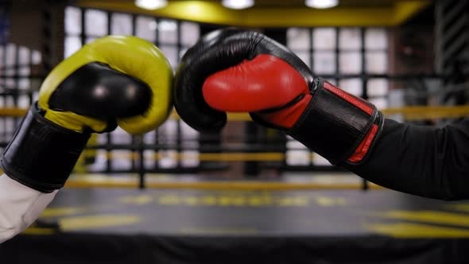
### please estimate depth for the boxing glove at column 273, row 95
740 mm

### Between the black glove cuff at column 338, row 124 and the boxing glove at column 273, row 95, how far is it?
99 mm

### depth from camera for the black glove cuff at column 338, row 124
768 mm

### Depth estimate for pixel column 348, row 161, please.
774 mm

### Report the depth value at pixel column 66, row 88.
796 mm

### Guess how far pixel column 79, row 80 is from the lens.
792 mm

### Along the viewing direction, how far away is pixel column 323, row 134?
770 mm

